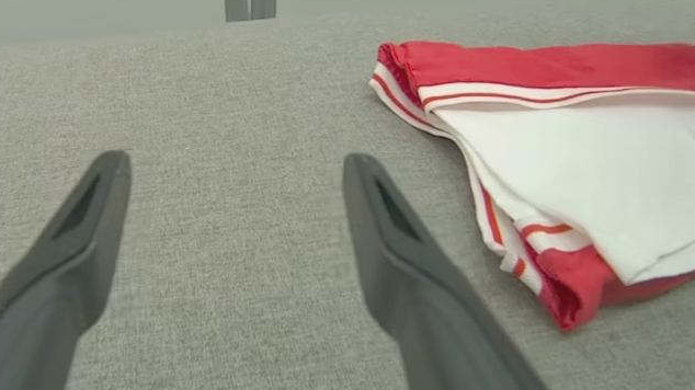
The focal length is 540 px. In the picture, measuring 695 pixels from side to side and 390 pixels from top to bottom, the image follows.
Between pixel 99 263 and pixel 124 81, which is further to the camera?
pixel 124 81

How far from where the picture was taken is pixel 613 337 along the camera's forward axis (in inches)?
9.27

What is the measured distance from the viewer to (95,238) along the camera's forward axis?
0.258 feet

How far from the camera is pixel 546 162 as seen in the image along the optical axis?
0.900 feet

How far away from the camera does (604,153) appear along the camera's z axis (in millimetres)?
285

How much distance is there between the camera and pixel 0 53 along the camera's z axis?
38.2cm

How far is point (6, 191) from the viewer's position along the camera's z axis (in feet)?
0.811

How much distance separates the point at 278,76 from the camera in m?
0.357

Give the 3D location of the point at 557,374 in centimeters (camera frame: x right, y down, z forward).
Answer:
(7.4, 6.4, 22.1)

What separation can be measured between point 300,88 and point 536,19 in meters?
0.234

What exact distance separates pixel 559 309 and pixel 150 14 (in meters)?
0.661

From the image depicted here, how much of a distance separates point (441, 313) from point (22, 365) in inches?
2.21

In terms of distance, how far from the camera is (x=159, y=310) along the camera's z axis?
0.211m

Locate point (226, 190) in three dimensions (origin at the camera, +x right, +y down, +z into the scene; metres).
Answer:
(-0.060, -0.002, 0.264)

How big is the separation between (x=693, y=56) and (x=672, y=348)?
22.4 cm

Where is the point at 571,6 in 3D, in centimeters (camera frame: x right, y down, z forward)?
(19.3, -16.7, 50.6)

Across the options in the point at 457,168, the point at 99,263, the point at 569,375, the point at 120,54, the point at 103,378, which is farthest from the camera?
the point at 120,54

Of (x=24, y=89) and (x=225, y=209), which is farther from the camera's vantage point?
(x=24, y=89)

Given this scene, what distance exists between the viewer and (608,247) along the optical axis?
229 mm

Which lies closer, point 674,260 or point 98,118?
point 674,260

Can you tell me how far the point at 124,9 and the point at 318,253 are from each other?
600 millimetres

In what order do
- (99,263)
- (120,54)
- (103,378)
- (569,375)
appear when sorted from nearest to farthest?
(99,263)
(103,378)
(569,375)
(120,54)
